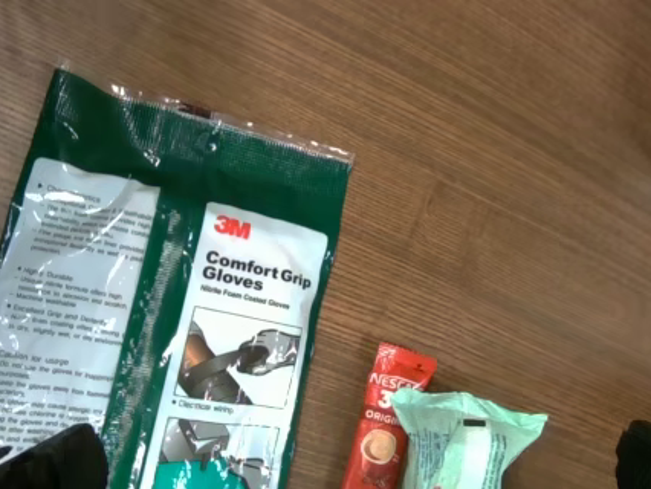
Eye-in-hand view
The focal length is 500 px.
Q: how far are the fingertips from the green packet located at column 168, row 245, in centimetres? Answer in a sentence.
The green packet located at column 168, row 245 sits 15.1 cm from the gripper's fingertips.
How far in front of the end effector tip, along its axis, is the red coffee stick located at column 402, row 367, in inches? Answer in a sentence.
In the pointing direction, the distance still to close between the jaws and the red coffee stick located at column 402, row 367 is 5.3 in.
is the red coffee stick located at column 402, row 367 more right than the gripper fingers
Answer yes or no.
yes
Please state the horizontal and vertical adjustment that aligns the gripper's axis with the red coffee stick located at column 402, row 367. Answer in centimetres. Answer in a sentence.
In the gripper's own frame, pointing the fingers straight at the red coffee stick located at column 402, row 367 calls for a shift of 1.9 cm to the right and 8.0 cm down.
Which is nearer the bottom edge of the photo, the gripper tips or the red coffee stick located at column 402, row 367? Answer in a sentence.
The gripper tips are nearer the bottom of the photo than the red coffee stick located at column 402, row 367.
